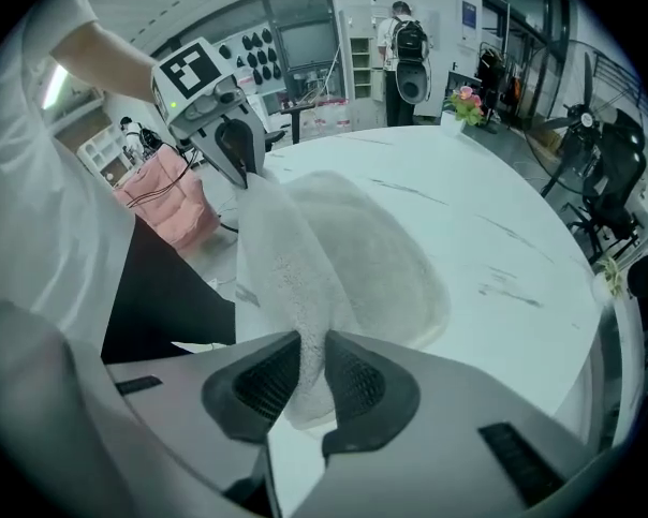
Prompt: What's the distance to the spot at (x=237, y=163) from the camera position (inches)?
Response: Approximately 7.3 in.

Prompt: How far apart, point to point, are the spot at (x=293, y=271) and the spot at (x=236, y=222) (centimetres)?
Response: Approximately 151.8 cm.

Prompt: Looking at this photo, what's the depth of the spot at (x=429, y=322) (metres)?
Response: Approximately 0.144 m.

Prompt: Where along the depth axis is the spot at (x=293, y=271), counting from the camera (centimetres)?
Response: Approximately 14.2 cm.

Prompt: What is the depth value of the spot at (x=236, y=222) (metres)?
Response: Approximately 1.386 m.

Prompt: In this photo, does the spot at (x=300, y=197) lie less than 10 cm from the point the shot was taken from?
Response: No.

